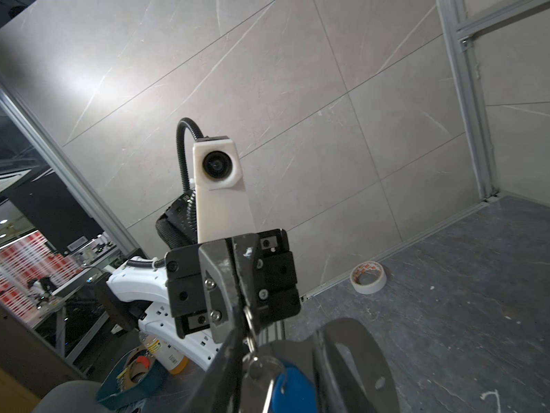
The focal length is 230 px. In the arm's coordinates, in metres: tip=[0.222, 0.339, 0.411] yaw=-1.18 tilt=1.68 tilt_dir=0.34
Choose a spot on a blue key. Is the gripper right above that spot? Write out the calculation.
Blue key: at (291, 389)
Where the gripper would land: (297, 377)
Offset right in the image ≈ -0.003 m
Offset up in the image ≈ -0.004 m
Image right, in the arm's axes = (cos(yaw), sin(yaw)) = (cos(-1.18), sin(-1.18)) = (0.381, -0.925)
Image up, in the arm's axes = (-sin(yaw), cos(yaw)) = (0.925, 0.381)
Move = offset right × image right + offset up × image up = -0.003 × (0.381, -0.925) + (-0.004) × (0.925, 0.381) = (-0.005, 0.001) m
Goal = tip + move = (0.222, 0.339) + (-0.005, 0.001) = (0.217, 0.340) m
Length of the move = √((-0.005)² + 0.001²) = 0.005 m
Lined up (within 0.02 m)? 0.005 < 0.02, so yes
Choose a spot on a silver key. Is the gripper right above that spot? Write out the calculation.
Silver key: at (262, 369)
Where the gripper would land: (297, 377)
Offset right in the image ≈ -0.013 m
Offset up in the image ≈ 0.001 m
Image right, in the arm's axes = (cos(yaw), sin(yaw)) = (cos(-1.18), sin(-1.18)) = (0.381, -0.925)
Image up, in the arm's axes = (-sin(yaw), cos(yaw)) = (0.925, 0.381)
Move = offset right × image right + offset up × image up = -0.013 × (0.381, -0.925) + 0.001 × (0.925, 0.381) = (-0.004, 0.012) m
Goal = tip + move = (0.222, 0.339) + (-0.004, 0.012) = (0.218, 0.351) m
Length of the move = √((-0.004)² + 0.012²) = 0.013 m
Lined up (within 0.02 m)? 0.013 < 0.02, so yes
